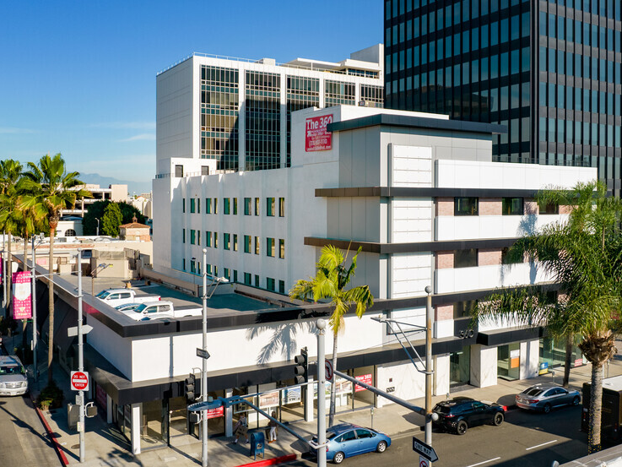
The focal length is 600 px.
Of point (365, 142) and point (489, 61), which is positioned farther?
point (489, 61)

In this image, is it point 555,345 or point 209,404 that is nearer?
point 209,404

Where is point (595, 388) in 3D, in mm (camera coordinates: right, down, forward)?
(12454, 6769, 26339)

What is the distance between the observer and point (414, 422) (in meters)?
34.3

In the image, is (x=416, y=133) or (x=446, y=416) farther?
(x=416, y=133)

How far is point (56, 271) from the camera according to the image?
60506 millimetres

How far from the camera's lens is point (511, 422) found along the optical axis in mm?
34415

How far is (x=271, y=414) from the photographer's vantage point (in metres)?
33.1

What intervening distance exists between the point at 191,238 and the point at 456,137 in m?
33.5

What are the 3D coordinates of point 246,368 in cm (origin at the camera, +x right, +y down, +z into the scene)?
(-342, 719, 3164)

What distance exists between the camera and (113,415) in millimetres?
33725

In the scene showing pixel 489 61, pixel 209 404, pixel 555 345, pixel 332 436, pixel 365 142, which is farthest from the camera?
pixel 489 61

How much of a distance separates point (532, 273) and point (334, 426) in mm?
21364

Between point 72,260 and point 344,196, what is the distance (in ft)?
154

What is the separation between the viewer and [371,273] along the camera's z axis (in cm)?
3764

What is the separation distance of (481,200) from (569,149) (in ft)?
134

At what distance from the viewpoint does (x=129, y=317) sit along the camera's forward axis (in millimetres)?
31801

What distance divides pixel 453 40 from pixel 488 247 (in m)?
47.9

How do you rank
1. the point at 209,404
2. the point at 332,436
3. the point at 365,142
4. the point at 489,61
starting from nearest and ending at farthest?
the point at 209,404 < the point at 332,436 < the point at 365,142 < the point at 489,61

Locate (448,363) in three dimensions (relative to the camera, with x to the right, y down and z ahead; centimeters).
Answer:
(893, 845, 3890)

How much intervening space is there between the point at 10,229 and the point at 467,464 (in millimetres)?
43688

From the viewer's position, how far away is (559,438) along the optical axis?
3176 centimetres

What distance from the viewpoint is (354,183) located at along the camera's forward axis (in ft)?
129
